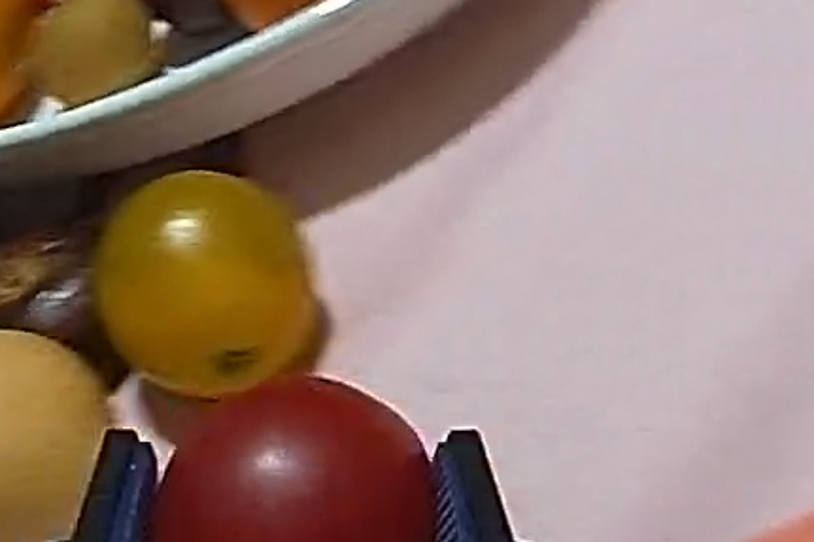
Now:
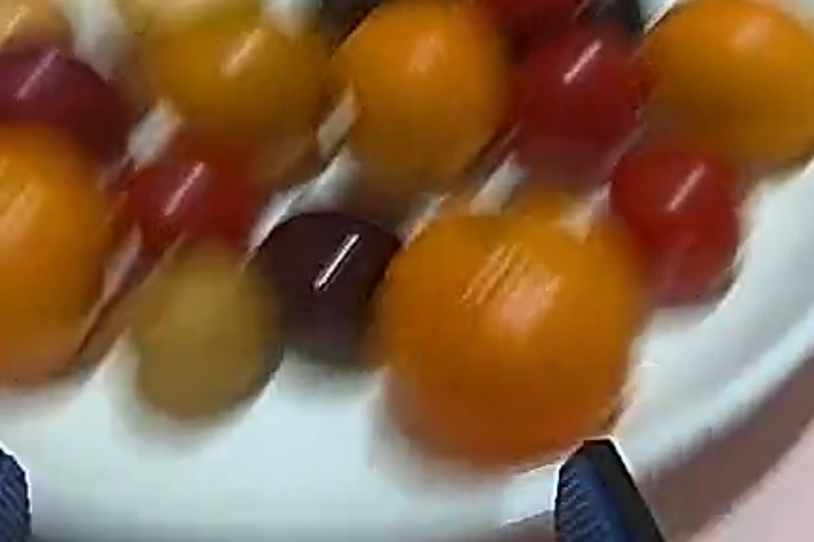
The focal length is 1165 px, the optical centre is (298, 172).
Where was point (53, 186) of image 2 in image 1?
out of view
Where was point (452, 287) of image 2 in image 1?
out of view
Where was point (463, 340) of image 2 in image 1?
out of view
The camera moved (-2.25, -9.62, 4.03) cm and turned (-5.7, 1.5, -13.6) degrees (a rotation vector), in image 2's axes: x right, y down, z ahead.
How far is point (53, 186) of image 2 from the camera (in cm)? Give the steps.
Same point in image 1: out of view, so can't triangulate
Depth ~ 22.1 cm
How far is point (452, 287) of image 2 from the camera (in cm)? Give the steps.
Same point in image 1: out of view, so can't triangulate
Depth ~ 18.6 cm
